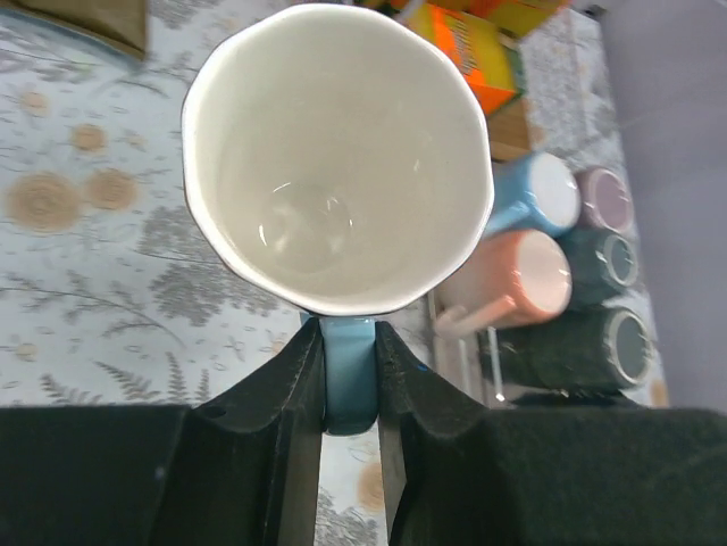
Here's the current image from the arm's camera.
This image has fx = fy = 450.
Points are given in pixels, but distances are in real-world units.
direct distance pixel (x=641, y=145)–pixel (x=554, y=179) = 38.2cm
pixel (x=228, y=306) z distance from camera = 33.4cm
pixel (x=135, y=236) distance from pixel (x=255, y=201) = 20.0cm
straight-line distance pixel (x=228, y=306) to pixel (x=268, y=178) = 20.1cm
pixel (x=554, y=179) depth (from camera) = 41.6cm
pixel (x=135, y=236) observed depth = 31.0cm
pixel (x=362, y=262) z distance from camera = 16.2cm
